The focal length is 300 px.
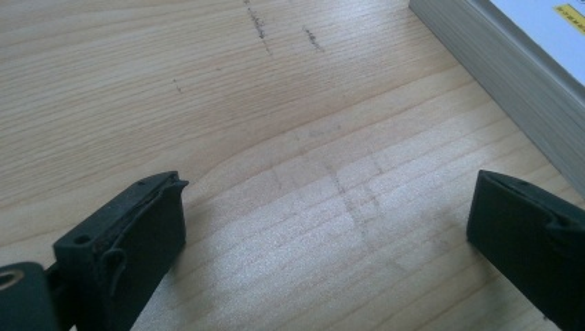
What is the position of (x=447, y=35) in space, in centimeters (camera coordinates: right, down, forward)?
(6.8, -5.8, 13.1)

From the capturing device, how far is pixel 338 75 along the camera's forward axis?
129mm

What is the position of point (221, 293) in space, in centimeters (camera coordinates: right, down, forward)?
(-2.2, 4.0, 9.3)

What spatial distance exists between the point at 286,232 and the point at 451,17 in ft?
0.372

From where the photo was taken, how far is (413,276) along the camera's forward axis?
3.68 inches

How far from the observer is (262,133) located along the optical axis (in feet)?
0.385

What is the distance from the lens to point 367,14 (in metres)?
0.146

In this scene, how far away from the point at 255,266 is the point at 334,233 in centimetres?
2.8

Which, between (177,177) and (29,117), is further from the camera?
(29,117)

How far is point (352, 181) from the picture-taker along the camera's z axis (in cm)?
10.8

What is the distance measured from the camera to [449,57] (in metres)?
0.133

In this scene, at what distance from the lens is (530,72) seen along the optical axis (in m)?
0.104

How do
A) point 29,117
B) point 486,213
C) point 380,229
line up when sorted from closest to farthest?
point 486,213 → point 380,229 → point 29,117

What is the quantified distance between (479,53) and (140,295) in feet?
0.469

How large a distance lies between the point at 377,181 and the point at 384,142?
16 millimetres

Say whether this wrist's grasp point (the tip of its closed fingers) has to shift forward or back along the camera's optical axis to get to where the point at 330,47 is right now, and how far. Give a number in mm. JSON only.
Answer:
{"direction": "forward", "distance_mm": 23}

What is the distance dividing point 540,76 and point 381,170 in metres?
0.062

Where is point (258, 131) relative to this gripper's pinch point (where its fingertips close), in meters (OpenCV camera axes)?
(-0.023, -0.021, 0.004)

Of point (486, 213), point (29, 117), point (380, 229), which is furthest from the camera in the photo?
point (29, 117)

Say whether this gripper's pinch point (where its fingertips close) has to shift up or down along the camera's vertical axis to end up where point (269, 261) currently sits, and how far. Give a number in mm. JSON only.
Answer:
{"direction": "down", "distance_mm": 23}

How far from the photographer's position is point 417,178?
0.354 ft

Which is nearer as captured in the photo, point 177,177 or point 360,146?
point 177,177

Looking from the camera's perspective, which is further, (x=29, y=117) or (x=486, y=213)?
(x=29, y=117)

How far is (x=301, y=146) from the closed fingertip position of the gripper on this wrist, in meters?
0.016

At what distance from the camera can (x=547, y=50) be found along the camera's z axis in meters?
0.098

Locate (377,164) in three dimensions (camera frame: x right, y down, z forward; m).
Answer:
(0.031, 0.000, 0.110)

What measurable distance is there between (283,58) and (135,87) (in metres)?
0.065
